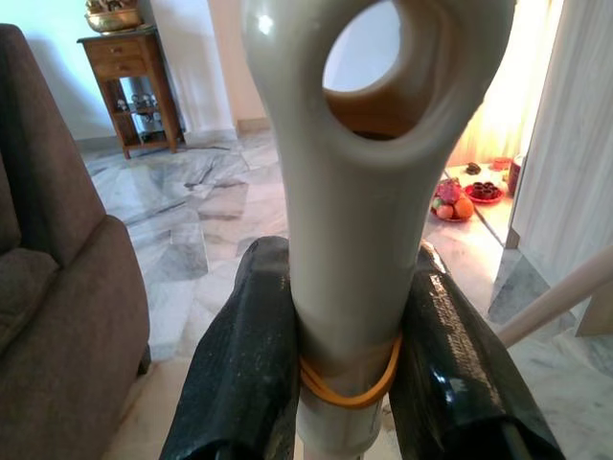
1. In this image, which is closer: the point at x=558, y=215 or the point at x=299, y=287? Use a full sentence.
Looking at the point at x=558, y=215 and the point at x=299, y=287, the camera sits closer to the point at x=299, y=287.
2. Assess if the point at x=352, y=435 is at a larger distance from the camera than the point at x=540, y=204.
no
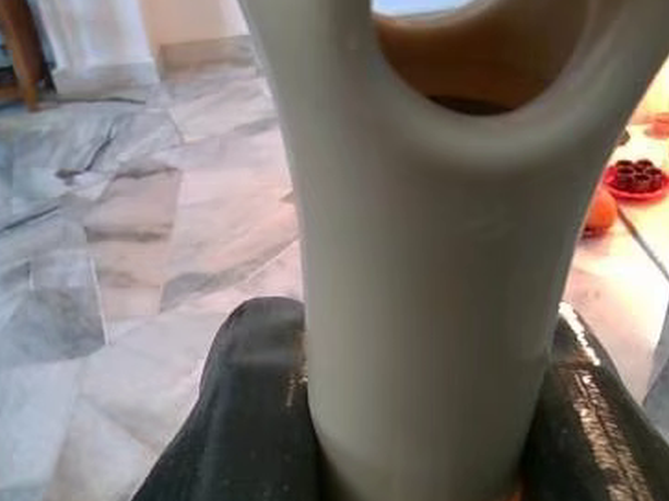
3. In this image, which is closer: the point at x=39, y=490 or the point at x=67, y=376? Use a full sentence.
Looking at the point at x=39, y=490 and the point at x=67, y=376, the camera sits closer to the point at x=39, y=490.
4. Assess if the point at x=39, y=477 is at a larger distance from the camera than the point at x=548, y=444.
yes
